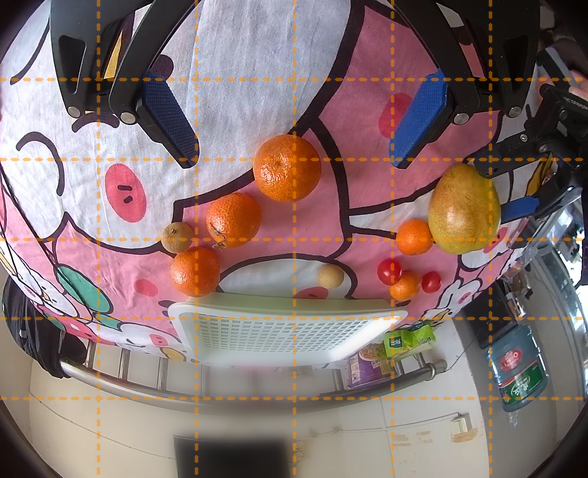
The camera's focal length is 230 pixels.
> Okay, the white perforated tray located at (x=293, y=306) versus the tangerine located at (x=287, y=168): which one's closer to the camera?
The tangerine.
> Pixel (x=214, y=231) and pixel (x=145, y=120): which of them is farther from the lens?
Pixel (x=214, y=231).
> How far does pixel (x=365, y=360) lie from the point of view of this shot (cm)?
43 centimeters.
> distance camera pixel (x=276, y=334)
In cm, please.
34 centimeters.
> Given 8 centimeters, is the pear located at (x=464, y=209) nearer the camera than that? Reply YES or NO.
NO.
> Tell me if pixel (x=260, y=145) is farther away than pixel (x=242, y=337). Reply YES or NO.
NO.
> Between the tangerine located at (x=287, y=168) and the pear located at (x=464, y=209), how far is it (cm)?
13 centimeters.
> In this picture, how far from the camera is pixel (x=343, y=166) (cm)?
15 centimeters.
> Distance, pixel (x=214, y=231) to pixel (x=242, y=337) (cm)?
26 centimeters.
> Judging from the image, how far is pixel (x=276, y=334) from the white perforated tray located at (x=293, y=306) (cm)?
12 centimeters.
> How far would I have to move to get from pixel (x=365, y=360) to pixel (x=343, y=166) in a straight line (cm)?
45 centimeters.
